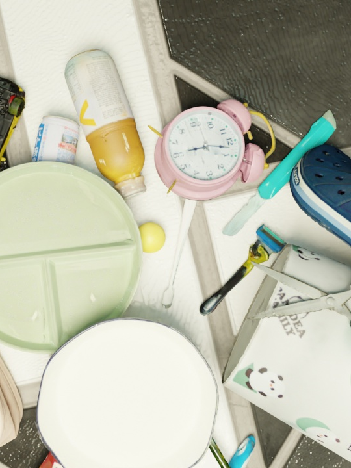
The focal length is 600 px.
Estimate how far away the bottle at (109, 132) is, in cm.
76.3
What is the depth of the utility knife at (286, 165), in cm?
79.1
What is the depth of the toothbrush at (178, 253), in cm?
78.3
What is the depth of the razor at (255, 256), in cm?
77.7
